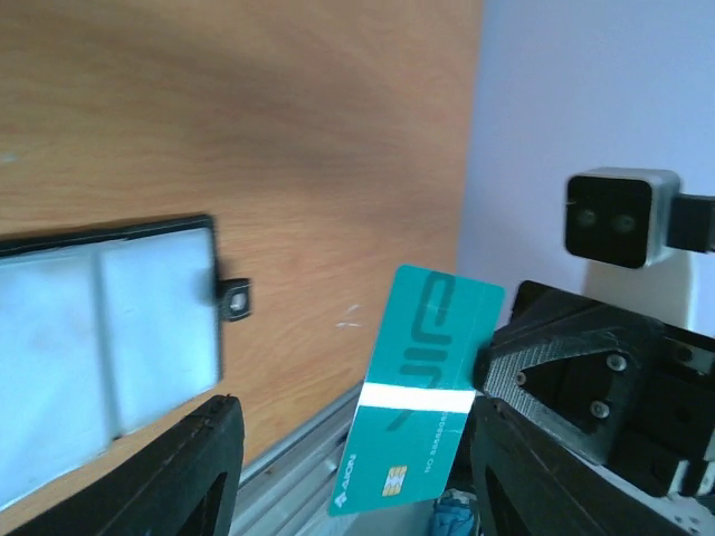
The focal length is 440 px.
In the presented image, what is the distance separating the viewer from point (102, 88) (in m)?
0.186

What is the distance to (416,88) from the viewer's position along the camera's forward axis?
0.488 meters

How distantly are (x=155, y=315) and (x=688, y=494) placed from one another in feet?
0.785

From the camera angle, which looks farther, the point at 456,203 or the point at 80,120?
the point at 456,203

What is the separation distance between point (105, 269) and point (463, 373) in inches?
6.15

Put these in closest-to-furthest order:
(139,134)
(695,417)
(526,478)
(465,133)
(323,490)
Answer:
1. (526,478)
2. (695,417)
3. (139,134)
4. (323,490)
5. (465,133)

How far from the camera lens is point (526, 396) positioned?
162 mm

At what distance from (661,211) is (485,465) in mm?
150

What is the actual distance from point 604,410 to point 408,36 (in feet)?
1.335

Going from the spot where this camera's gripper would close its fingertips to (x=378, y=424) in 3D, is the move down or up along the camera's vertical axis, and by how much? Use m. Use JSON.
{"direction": "down", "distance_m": 0.018}

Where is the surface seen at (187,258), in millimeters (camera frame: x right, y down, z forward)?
(-88, -3, 229)

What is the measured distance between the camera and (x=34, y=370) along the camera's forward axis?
0.168m

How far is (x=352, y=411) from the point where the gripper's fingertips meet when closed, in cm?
38.5

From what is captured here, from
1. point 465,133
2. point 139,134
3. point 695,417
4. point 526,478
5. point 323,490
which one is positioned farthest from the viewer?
point 465,133

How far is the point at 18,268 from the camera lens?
0.159 m

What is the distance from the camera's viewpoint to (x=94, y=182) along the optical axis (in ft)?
0.618

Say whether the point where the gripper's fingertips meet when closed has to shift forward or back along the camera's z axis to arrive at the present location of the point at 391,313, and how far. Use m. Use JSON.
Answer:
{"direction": "forward", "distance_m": 0.040}

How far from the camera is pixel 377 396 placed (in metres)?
0.139

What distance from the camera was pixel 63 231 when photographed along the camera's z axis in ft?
0.591

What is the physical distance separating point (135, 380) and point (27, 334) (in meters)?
0.058

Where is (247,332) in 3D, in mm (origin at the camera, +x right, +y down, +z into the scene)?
(-71, 45, 293)

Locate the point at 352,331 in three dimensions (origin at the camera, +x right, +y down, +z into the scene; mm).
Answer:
(-1, 65, 431)

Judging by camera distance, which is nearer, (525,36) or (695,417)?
(695,417)

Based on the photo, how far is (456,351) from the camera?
0.151 m

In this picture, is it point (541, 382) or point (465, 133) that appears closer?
point (541, 382)

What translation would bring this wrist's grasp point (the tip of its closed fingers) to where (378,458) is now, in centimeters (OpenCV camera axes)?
(0.7, 3.1, 4.9)

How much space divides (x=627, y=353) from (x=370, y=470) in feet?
0.362
